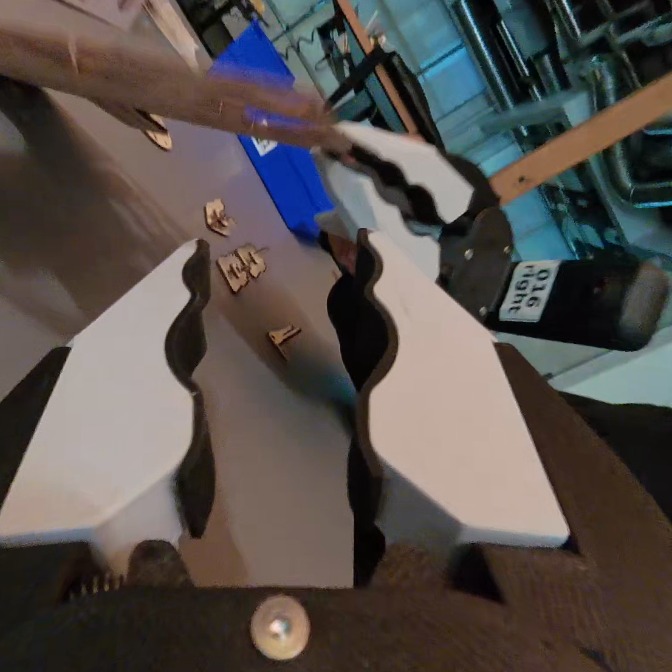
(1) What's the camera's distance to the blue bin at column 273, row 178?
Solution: 66.1 centimetres
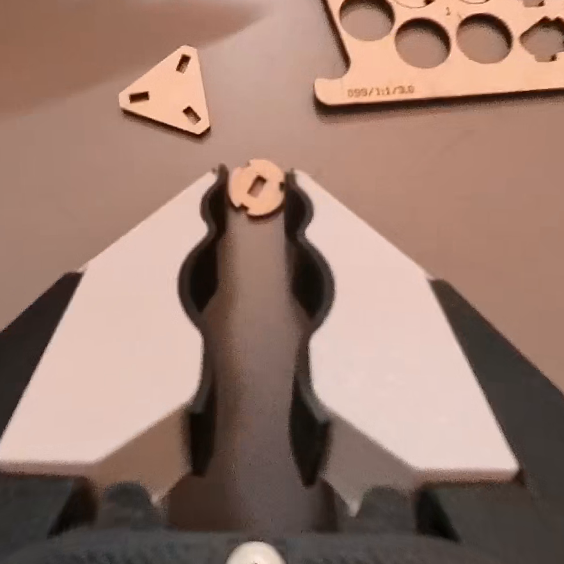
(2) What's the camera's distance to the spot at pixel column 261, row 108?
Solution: 15.6 centimetres
